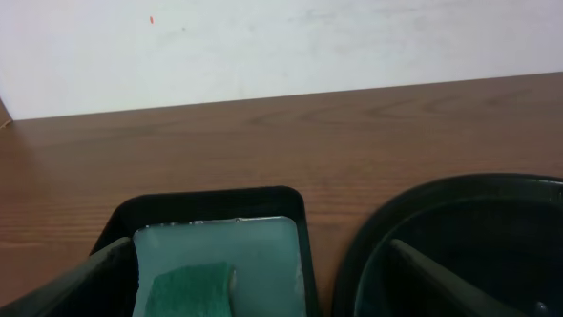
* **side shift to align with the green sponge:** 5 centimetres to the left
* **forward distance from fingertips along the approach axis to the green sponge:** 9 centimetres
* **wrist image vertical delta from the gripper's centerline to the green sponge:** 13 centimetres down
